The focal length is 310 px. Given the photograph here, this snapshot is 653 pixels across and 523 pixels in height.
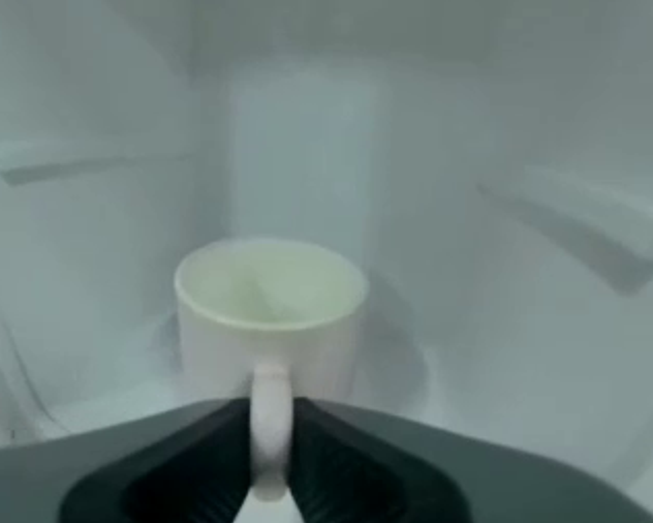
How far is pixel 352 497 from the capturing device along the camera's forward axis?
7.4 cm

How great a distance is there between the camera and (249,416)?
0.322 ft

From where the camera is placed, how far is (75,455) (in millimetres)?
52

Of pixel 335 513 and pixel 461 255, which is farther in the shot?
pixel 461 255

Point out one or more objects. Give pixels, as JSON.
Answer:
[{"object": "cream cup", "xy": [269, 309]}, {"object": "white dispenser cabinet", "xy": [507, 402]}]

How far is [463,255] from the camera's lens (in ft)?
0.55

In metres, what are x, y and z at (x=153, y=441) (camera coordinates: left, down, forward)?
(0.043, 0.048, 0.067)

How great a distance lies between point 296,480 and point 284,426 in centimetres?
2.2

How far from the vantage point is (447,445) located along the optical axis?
7.5 cm

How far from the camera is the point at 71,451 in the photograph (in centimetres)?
5.3

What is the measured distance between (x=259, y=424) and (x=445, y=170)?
0.15 m

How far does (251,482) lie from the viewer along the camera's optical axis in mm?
97

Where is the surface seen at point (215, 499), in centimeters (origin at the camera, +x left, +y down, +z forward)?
(3.0, 7.3, 7.8)

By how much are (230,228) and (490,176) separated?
17.5cm

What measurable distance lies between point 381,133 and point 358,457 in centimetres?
15.7

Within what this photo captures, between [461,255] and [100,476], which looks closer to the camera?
[100,476]

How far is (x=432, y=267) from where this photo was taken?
0.578 ft
